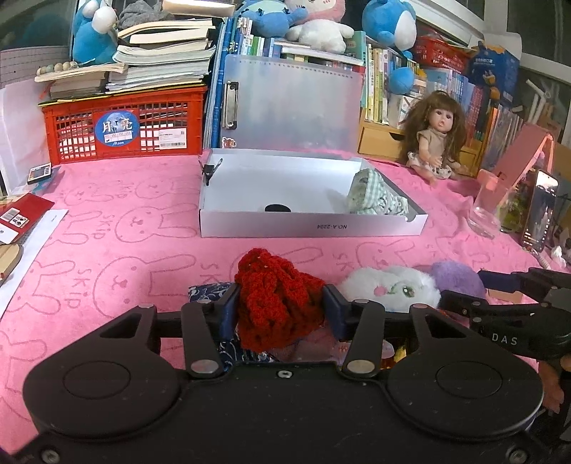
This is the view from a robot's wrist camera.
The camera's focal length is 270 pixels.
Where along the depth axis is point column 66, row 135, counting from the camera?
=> Approx. 41.8 cm
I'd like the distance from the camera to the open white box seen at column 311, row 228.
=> Approx. 30.8 cm
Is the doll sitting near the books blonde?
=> No, its hair is brown.
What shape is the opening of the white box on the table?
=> Rectangular
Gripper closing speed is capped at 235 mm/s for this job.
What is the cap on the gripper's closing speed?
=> The gripper's closing speed is capped at 235 mm/s.
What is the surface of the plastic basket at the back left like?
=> It has a grid of small openings in its sides.
